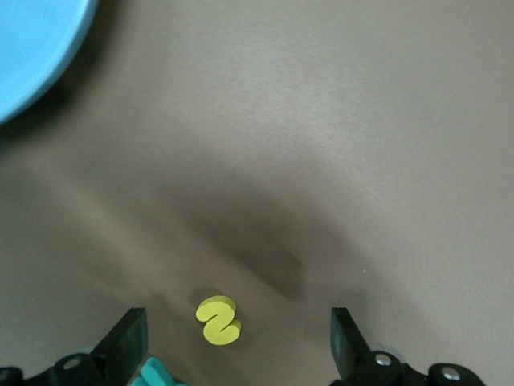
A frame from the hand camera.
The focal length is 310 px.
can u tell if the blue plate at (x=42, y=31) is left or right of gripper For the blue plate at (x=42, y=31), it's left.
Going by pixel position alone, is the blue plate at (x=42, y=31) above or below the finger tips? The blue plate at (x=42, y=31) appears above the finger tips in the image.
